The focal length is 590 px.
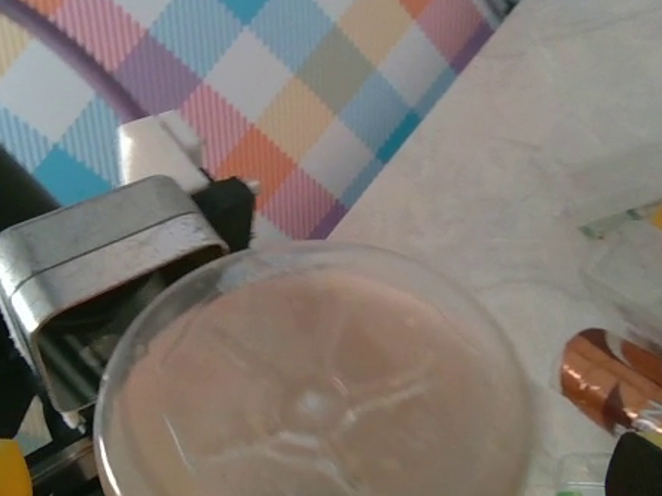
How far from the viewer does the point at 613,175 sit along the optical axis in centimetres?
53.2

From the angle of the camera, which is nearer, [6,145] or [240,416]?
[240,416]

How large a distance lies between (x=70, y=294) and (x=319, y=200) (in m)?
0.757

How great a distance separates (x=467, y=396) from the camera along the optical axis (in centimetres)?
7.8

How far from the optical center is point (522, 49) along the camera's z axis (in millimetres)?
739

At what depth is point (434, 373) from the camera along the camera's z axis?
0.266 feet

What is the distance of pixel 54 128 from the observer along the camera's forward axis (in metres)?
0.670

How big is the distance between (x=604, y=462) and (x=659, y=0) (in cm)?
48.8

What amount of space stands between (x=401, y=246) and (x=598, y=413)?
1.116 ft

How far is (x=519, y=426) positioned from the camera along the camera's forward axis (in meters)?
0.076

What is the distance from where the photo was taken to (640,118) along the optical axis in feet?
1.802

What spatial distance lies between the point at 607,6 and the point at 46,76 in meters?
0.642

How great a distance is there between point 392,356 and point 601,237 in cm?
44.4

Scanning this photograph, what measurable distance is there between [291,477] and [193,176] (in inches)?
3.41

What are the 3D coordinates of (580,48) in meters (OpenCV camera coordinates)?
(0.280, -0.225, 0.665)

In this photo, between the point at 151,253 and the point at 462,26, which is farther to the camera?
the point at 462,26

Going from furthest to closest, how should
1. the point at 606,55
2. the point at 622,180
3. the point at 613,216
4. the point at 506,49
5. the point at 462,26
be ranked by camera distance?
1. the point at 462,26
2. the point at 506,49
3. the point at 606,55
4. the point at 622,180
5. the point at 613,216

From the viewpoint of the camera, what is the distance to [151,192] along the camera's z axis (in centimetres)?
12.2

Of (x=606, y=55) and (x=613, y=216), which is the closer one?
(x=613, y=216)

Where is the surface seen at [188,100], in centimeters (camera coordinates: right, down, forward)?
(-18.0, -18.6, 73.0)

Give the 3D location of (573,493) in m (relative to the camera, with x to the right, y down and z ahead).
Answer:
(0.142, 0.145, 0.348)

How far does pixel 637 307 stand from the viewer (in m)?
0.362

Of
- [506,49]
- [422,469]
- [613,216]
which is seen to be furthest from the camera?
[506,49]
